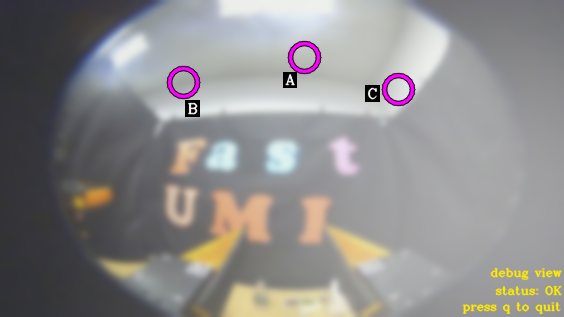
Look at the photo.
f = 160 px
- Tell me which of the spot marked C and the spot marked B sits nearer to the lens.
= spot marked C
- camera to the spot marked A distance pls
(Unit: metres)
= 1.69
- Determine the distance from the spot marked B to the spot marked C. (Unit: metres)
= 3.37
